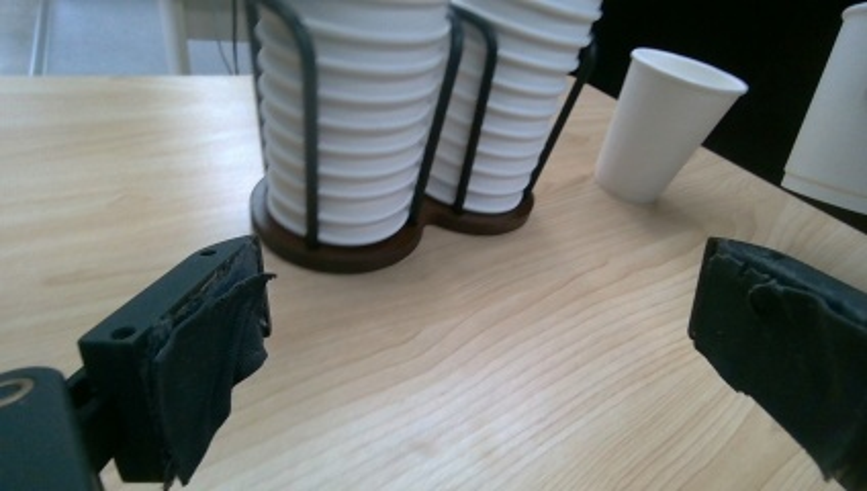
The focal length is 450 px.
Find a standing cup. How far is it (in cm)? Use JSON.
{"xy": [659, 123], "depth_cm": 34.3}
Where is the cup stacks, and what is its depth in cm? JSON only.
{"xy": [407, 113], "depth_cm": 21.1}
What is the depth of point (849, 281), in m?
0.362
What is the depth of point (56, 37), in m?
1.922
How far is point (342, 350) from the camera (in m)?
0.209
